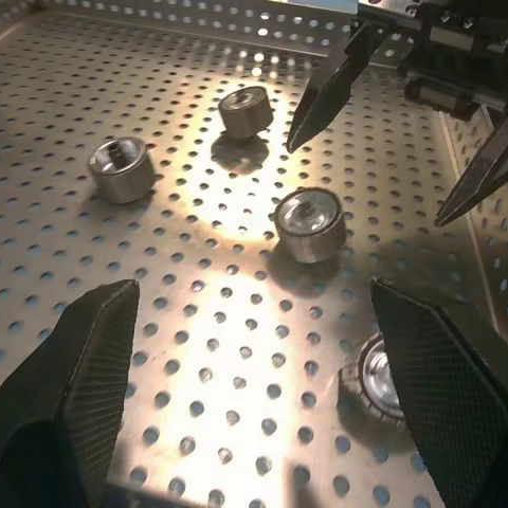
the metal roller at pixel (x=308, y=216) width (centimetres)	3.4
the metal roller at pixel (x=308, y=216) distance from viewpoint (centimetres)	21.7
